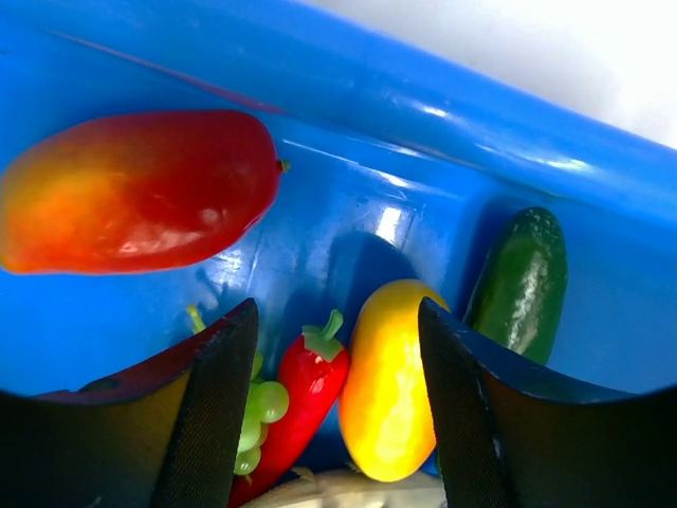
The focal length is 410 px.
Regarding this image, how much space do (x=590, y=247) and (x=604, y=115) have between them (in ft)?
0.225

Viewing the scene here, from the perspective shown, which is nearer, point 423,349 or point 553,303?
point 423,349

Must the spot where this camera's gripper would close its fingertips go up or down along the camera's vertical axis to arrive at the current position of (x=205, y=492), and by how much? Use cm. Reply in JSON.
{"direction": "down", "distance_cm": 3.5}

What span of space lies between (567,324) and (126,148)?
22.4 centimetres

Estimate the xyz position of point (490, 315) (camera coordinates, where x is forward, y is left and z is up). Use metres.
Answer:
(0.204, -0.076, -0.031)

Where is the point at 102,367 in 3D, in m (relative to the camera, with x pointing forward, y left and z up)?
(0.217, 0.125, -0.061)

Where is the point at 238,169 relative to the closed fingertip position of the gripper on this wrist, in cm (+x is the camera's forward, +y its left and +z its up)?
(0.4, 3.5, 4.9)

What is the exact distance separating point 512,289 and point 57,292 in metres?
0.220

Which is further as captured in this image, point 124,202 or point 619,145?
point 124,202

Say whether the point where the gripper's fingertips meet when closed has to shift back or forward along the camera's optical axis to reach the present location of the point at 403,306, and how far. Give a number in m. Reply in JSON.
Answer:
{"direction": "forward", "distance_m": 0.027}

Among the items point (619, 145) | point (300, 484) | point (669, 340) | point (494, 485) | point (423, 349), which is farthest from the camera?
point (300, 484)

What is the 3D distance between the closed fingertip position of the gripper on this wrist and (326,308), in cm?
7.8

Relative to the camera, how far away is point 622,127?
0.705 ft

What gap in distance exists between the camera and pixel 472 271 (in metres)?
0.233

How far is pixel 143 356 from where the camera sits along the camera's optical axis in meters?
0.218

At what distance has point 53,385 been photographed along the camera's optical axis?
216 mm

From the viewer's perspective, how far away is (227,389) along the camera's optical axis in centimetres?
10.7

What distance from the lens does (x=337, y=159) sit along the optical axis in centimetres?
20.0

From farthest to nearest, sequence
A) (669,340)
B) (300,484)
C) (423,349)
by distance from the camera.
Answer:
(300,484)
(669,340)
(423,349)

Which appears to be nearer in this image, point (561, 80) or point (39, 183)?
point (39, 183)

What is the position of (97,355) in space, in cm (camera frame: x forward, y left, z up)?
(21.4, 12.5, -5.3)

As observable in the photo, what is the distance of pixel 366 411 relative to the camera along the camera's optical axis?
18.8 cm

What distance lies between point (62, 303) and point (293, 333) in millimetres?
115

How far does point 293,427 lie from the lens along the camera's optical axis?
204 mm

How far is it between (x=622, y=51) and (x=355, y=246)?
165 mm

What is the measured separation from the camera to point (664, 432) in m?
0.040

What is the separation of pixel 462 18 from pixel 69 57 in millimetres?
170
